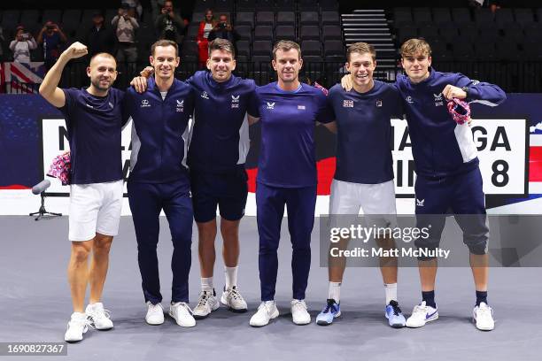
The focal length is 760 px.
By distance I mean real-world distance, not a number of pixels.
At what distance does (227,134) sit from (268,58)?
699cm

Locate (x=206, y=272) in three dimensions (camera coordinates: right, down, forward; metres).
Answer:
(-0.46, 0.66, 5.50)

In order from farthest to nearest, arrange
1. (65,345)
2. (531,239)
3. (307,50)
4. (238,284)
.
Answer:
(307,50) > (531,239) > (238,284) > (65,345)

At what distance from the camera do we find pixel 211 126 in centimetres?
523

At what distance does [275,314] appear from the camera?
17.3 feet

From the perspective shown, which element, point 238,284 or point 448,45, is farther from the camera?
point 448,45

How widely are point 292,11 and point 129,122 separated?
19.9 feet

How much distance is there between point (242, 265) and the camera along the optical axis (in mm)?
6914

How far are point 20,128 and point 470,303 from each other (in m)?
6.21

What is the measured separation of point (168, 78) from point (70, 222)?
1152mm

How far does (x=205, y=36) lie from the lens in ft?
40.0

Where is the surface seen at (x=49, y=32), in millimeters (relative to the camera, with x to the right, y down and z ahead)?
(-3648, -2440, 12523)

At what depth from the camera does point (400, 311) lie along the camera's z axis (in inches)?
209

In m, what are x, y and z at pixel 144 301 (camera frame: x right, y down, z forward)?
(-0.95, 0.91, 5.73)

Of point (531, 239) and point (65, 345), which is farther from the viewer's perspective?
point (531, 239)

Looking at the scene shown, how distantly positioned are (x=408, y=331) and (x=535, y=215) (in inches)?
179

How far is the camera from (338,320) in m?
5.26

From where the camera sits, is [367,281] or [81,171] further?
[367,281]

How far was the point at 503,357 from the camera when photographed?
4.50 metres

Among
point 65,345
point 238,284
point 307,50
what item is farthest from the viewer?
point 307,50

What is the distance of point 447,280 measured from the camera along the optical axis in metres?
6.33

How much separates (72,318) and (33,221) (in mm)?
4400

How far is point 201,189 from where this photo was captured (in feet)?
17.4
